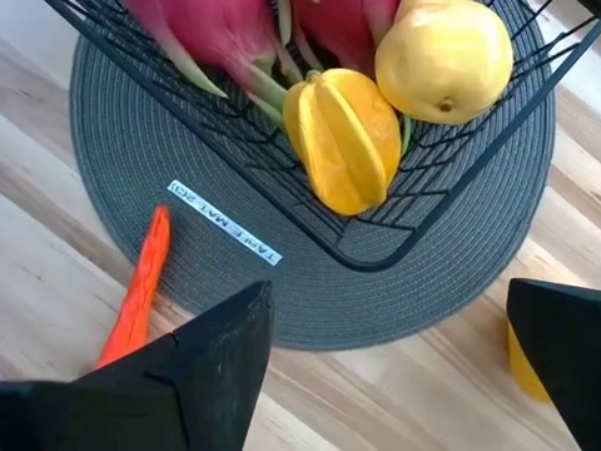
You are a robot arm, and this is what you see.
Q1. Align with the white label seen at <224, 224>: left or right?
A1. left

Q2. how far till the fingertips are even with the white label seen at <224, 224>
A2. about 190 mm

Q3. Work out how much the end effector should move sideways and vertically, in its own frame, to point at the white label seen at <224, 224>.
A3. 110 mm left, then 51 mm down

